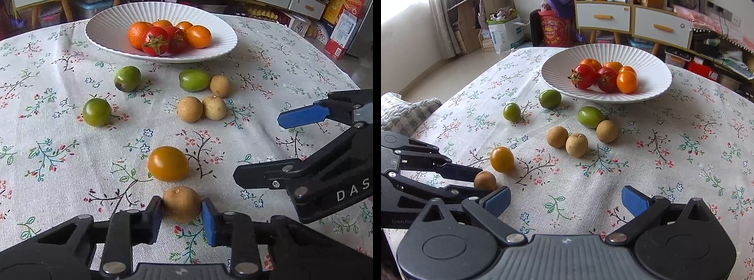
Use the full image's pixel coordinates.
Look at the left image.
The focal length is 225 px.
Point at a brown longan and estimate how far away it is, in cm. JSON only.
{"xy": [182, 204], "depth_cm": 14.3}
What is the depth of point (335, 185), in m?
0.085
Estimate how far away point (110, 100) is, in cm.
22.7
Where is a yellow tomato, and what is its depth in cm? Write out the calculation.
Location: (168, 163)
Edges: (147, 163), (188, 163)
Size in the image = 188 - 147 = 41 px
Actual size ~ 3.2 cm
Depth = focal length * actual size / size in the image = 225 * 3.2 / 41 = 17.6 cm
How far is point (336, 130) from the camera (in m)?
0.268
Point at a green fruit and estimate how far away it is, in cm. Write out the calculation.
Location: (194, 80)
Edges: (195, 68), (195, 92)
Size in the image = 92 - 68 = 24 px
Actual size ~ 2.7 cm
Depth = focal length * actual size / size in the image = 225 * 2.7 / 24 = 25.3 cm
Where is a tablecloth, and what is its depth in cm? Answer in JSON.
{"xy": [22, 140], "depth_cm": 17.9}
